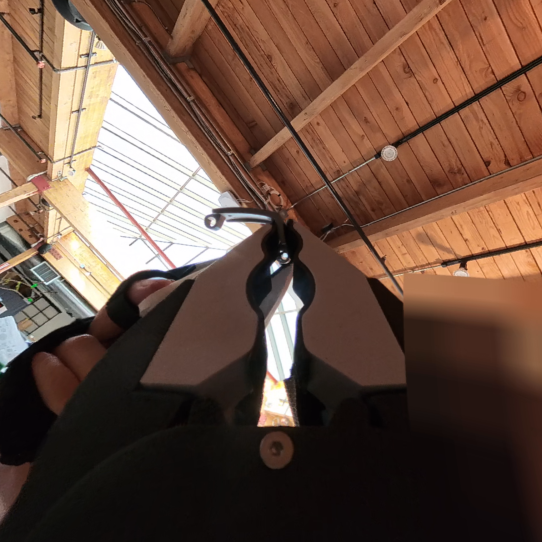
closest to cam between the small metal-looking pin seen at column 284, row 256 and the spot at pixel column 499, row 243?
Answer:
The small metal-looking pin seen at column 284, row 256
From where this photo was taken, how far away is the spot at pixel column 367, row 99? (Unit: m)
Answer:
2.16 m
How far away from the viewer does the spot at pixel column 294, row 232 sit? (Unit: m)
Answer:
0.12 m
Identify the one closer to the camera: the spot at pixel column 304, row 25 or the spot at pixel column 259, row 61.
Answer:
The spot at pixel column 304, row 25
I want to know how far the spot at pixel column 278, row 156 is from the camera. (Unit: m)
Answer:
2.98 m
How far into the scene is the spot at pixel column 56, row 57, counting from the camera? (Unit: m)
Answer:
3.50 m
